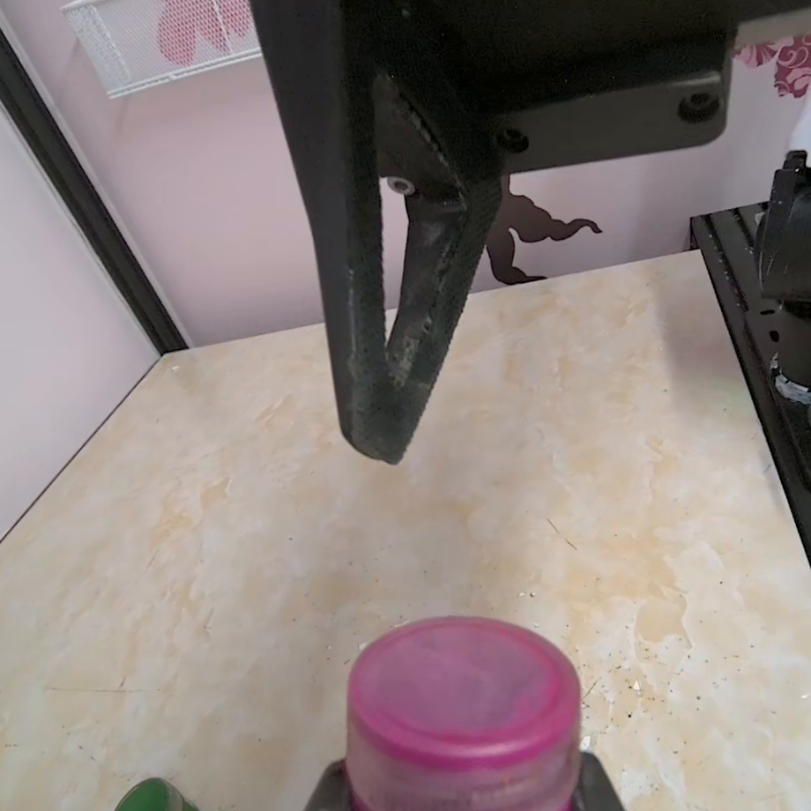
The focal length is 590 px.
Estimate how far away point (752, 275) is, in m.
0.566
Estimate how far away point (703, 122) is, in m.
0.122
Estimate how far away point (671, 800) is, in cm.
27.2
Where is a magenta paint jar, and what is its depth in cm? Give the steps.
Pixel: (465, 692)
Endpoints: (352, 799), (569, 805)
Size in pixels = sqrt((569 - 352)**2 + (805 - 799)**2) = 217 px
Real size ~ 2.9 cm
Depth = focal length * real size / size in pixels = 590 * 2.9 / 217 = 7.9 cm
